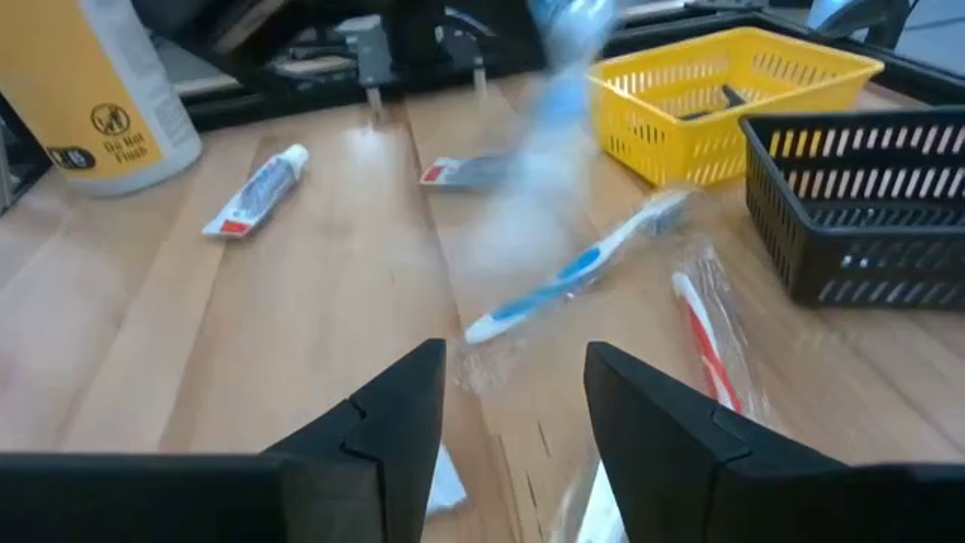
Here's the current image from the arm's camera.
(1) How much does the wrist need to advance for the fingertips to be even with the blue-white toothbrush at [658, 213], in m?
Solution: 0.173 metres.
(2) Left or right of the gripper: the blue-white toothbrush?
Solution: Right.
